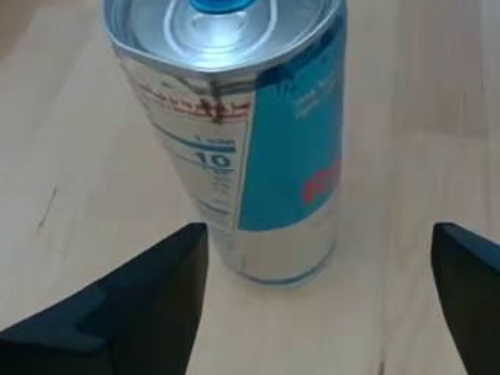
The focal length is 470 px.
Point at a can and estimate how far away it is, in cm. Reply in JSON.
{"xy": [233, 97], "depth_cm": 9.9}
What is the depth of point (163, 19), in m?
0.101
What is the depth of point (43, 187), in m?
0.236
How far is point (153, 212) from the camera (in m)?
0.223
